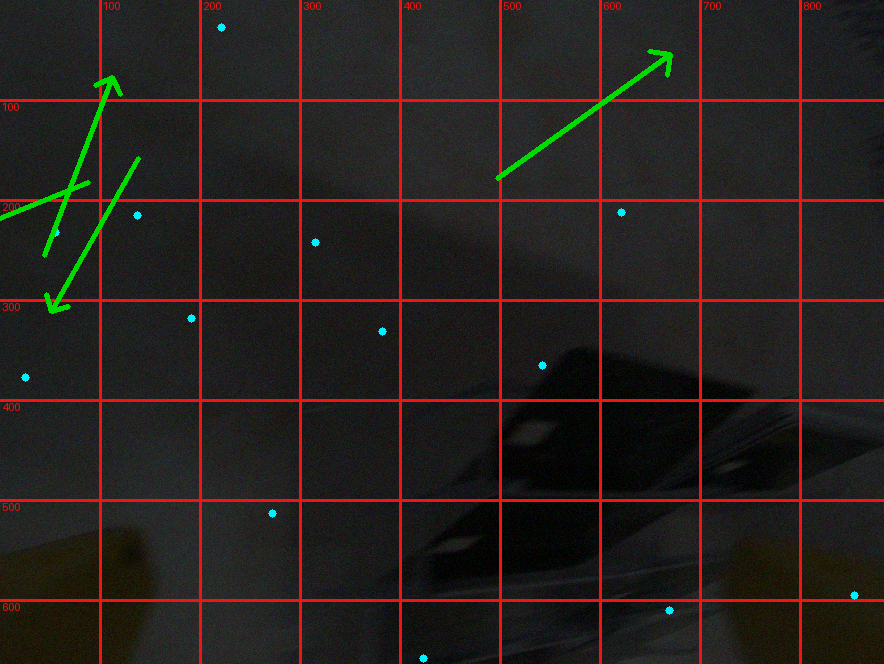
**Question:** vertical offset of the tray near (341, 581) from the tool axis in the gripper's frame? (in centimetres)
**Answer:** down 8.8

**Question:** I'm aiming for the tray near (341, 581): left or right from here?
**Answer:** left

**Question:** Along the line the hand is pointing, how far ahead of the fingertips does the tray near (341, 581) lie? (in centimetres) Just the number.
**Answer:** 7.5

